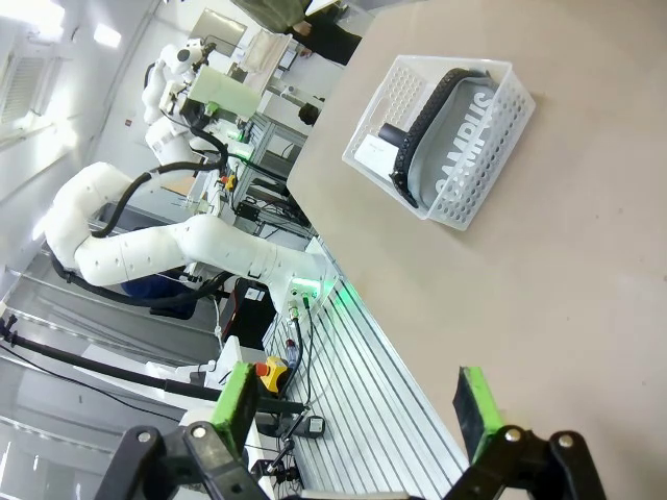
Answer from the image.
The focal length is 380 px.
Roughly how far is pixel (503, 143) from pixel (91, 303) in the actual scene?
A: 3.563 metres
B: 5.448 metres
A
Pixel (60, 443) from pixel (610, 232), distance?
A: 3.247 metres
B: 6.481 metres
A
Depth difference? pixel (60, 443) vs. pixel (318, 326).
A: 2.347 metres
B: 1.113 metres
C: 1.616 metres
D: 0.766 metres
B
